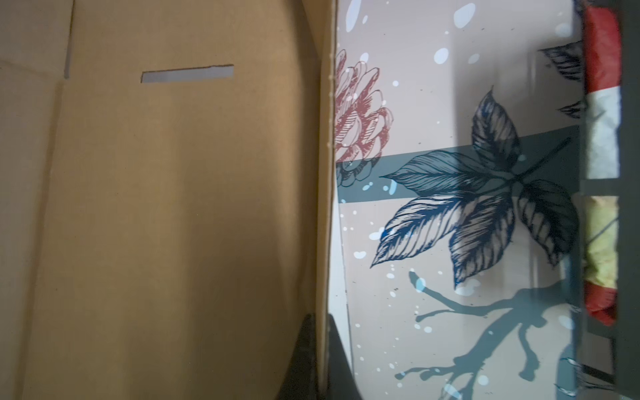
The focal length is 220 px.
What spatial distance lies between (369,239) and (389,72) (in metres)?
0.324

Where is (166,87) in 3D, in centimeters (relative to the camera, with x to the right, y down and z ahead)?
(-8.4, -5.7, 12.4)

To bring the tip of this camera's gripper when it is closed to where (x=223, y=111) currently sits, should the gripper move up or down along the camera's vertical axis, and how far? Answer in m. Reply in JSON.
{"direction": "up", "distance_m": 0.093}

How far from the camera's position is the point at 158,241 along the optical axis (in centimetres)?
12.1

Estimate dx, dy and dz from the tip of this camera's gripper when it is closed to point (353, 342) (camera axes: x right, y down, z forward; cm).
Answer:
(8.5, 27.9, 45.2)

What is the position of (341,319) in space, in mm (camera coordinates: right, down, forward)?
(49, 238, 469)

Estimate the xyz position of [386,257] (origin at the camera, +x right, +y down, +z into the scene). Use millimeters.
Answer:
(149, 122, 491)

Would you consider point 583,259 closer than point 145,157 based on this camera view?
No

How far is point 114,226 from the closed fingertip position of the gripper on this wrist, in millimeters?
120

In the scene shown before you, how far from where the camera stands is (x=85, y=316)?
12.1 centimetres

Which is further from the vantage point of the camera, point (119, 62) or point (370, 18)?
point (370, 18)

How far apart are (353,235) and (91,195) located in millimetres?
451

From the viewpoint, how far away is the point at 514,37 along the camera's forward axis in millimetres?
348

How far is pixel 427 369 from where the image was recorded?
47.0cm

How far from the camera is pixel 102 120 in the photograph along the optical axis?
0.127 m

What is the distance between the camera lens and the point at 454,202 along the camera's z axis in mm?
417

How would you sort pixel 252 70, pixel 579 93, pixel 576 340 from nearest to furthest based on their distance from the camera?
pixel 252 70 → pixel 579 93 → pixel 576 340

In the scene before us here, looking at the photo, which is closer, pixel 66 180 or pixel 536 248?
pixel 66 180

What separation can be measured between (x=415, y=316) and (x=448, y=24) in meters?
0.521

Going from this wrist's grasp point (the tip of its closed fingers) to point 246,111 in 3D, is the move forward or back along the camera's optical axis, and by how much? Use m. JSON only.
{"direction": "forward", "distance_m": 0.022}

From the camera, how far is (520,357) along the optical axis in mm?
388

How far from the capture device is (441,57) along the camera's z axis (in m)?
0.399

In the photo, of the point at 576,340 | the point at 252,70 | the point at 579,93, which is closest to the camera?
the point at 252,70

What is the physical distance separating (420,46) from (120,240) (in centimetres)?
50.1

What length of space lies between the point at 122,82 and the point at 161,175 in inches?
2.26

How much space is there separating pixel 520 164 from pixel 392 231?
0.776 ft

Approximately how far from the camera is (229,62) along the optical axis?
0.120m
